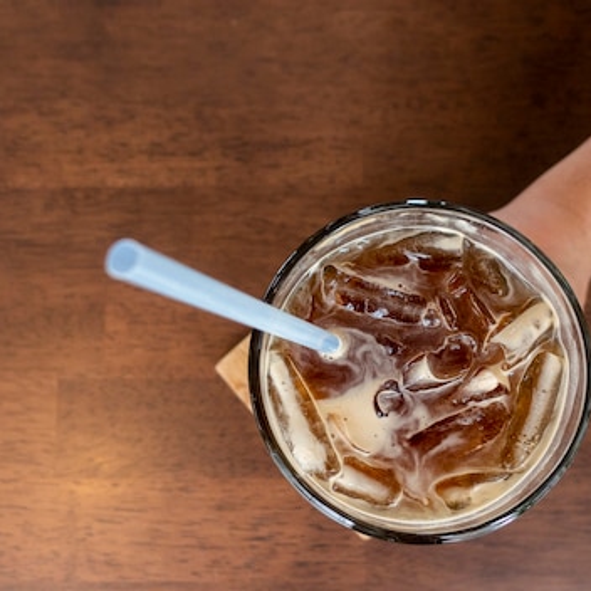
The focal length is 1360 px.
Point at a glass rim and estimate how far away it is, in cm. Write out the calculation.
Position in the image: (329, 504)
Edge pixels: (350, 215), (481, 534)
Span in the image = sqrt((481 - 350)**2 + (534 - 215)**2) = 345 px
Real span ~ 9.1 cm
Depth = focal length * real span / span in the image = 1360 * 9.1 / 345 = 35.9 cm
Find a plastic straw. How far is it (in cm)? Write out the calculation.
Position in the image: (210, 294)
Edge pixels: (108, 252), (338, 348)
Span in the image = sqrt((338 - 108)**2 + (348 - 252)**2) = 249 px
Real span ~ 5.3 cm
Depth = focal length * real span / span in the image = 1360 * 5.3 / 249 = 28.9 cm
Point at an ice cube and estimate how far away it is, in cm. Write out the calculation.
Position in the image: (301, 422)
Edge pixels: (276, 360), (324, 477)
Span in the image = sqrt((324 - 276)**2 + (477 - 360)**2) = 126 px
Real span ~ 3.5 cm
Depth = focal length * real span / span in the image = 1360 * 3.5 / 126 = 37.8 cm
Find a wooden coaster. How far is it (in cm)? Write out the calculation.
Position in the image: (240, 380)
Edge pixels: (225, 355), (363, 539)
Span in the image = sqrt((363 - 225)**2 + (539 - 355)**2) = 230 px
Real span ~ 7.7 cm
Depth = focal length * real span / span in the image = 1360 * 7.7 / 230 = 45.5 cm
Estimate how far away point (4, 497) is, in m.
0.463
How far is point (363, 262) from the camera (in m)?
0.383
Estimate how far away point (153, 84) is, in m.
0.470
